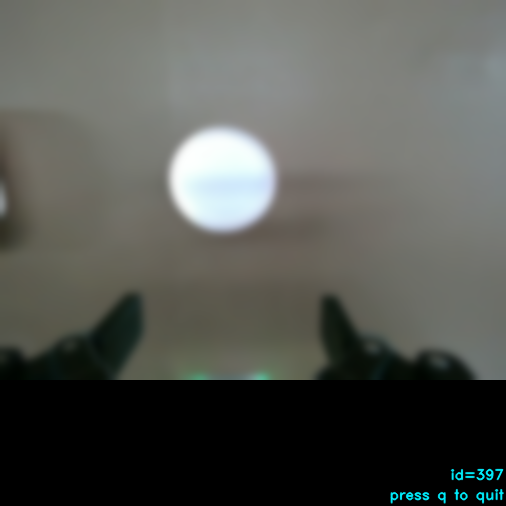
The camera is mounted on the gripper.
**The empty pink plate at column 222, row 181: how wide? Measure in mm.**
The empty pink plate at column 222, row 181 is roughly 186 millimeters across.

